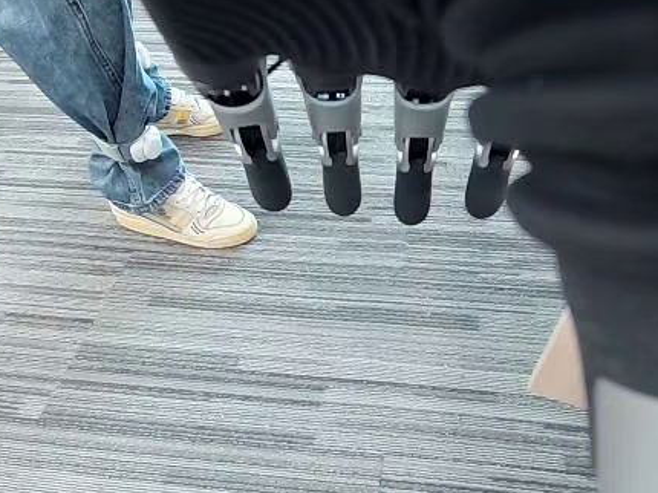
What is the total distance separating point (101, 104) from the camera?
2.071 ft

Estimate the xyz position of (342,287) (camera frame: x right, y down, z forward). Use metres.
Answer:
(0.019, 0.059, 0.688)

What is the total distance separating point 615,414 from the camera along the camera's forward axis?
2.66 inches

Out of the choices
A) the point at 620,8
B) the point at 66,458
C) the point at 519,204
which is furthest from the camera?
the point at 66,458

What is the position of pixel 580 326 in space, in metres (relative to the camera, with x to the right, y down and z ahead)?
(0.038, 0.012, 0.069)

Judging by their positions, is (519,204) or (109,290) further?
(109,290)

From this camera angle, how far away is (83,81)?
0.604 metres

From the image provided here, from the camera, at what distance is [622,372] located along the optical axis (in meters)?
0.065

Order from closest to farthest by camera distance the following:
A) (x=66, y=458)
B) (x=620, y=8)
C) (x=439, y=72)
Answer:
(x=620, y=8)
(x=439, y=72)
(x=66, y=458)

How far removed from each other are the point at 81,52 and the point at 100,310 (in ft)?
1.089

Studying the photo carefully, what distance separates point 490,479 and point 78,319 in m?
0.589

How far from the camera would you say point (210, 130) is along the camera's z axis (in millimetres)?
956

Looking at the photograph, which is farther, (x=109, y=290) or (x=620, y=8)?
(x=109, y=290)

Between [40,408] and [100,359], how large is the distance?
0.087 metres

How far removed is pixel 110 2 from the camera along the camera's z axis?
573 millimetres

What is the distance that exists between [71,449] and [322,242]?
430 mm

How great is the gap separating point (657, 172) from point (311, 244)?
0.709 m

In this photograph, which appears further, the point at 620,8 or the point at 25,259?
the point at 25,259

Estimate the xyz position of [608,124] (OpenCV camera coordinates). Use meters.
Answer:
(0.031, -0.013, 0.053)

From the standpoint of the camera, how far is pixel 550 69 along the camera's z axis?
0.057 meters

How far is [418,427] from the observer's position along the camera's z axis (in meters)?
0.518

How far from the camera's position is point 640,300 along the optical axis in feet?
0.193

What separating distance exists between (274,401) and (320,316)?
0.458 ft
